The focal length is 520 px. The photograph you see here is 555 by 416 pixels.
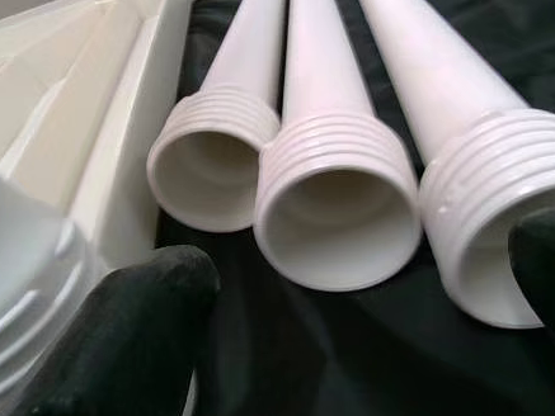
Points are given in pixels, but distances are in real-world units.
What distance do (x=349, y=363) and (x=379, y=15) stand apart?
0.655 ft

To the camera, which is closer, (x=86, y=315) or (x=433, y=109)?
(x=86, y=315)

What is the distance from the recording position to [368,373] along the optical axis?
0.135 metres

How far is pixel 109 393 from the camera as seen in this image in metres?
0.063

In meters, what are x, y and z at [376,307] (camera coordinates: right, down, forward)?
(0.030, 0.030, 0.152)

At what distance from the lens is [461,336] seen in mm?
136

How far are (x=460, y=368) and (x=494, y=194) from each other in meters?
0.047

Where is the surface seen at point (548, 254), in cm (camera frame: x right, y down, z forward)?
(4.6, 0.8, 8.3)

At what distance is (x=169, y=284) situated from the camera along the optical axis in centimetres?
8.0

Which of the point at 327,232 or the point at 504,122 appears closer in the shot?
the point at 504,122

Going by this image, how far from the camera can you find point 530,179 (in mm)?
109

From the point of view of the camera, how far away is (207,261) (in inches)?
3.89

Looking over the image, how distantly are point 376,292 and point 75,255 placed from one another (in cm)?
8.8

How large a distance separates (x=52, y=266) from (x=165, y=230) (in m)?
0.102

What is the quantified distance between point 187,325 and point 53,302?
39 mm

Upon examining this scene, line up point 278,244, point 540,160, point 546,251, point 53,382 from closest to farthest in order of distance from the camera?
point 53,382
point 546,251
point 540,160
point 278,244

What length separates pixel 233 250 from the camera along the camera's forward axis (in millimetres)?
192

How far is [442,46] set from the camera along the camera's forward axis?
0.204 metres

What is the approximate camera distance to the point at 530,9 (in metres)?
0.292

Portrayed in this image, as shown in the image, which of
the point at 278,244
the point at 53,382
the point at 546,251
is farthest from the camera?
the point at 278,244

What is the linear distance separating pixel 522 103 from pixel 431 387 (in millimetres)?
91

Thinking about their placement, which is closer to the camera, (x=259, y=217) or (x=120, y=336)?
(x=120, y=336)

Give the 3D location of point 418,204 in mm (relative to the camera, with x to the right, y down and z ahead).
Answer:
(40, -1, 140)
